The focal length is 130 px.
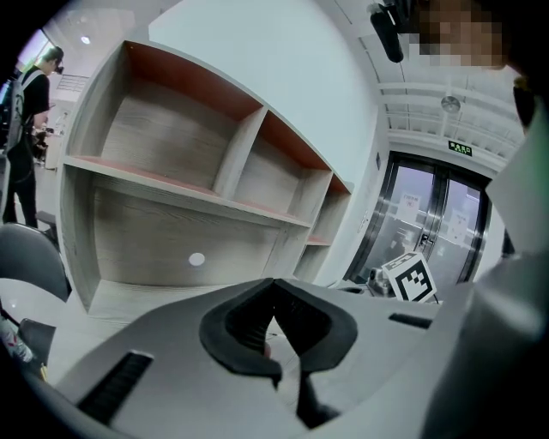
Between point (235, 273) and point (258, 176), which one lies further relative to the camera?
point (235, 273)

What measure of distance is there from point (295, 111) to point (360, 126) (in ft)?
2.284

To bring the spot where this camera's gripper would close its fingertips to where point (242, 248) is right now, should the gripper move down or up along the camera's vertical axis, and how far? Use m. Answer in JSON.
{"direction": "down", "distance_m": 0.059}

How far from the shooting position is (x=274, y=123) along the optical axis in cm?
26.4

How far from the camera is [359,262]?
6.115 ft

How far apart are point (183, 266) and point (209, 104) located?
1.525ft

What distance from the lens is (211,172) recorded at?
1.044 ft

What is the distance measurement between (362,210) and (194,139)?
67.01 inches

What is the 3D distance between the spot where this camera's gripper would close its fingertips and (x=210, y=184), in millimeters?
318

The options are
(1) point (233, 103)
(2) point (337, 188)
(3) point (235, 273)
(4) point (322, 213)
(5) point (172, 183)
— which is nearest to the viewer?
(5) point (172, 183)

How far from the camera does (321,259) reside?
63.7 cm

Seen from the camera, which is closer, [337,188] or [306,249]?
[337,188]

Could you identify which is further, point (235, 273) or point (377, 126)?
point (377, 126)

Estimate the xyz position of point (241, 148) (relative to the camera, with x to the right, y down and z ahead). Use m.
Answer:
(-0.063, -0.134, 0.228)

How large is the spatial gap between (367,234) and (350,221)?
103.9 cm

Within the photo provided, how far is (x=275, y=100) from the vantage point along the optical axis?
0.336 meters

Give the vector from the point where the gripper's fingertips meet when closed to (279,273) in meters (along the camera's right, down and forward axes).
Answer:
(0.013, 0.172, 0.391)

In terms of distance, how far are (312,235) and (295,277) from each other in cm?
27.8

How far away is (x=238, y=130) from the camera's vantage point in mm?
275

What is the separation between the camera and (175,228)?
11.92 inches

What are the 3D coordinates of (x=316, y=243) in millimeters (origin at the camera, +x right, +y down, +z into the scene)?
(171, 103, 507)

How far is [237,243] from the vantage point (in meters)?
0.440

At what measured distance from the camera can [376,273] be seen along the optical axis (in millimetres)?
177

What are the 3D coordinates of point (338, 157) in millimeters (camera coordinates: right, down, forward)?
(361, -341, 644)

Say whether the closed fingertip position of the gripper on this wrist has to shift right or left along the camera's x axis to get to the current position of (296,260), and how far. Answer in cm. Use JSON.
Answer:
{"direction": "right", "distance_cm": 7.3}

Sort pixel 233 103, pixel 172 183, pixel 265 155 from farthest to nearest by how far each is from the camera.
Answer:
pixel 265 155
pixel 233 103
pixel 172 183

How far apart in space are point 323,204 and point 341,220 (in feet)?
0.454
